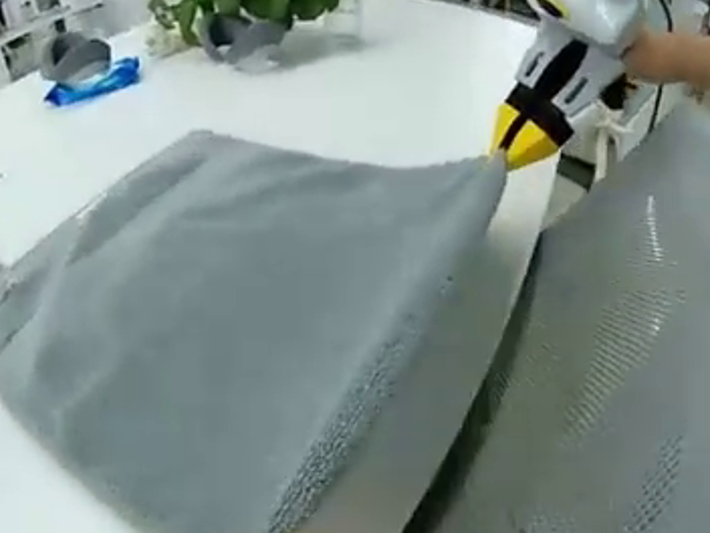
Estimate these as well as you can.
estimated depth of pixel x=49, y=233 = 12.8 inches
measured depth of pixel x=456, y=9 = 54.4 inches
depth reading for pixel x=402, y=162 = 16.9 inches
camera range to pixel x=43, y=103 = 23.6 inches
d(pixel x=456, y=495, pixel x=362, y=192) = 10.0 inches
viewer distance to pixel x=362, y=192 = 14.5 inches
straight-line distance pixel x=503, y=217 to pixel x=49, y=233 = 16.5 inches
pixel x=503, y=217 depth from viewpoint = 15.0 inches
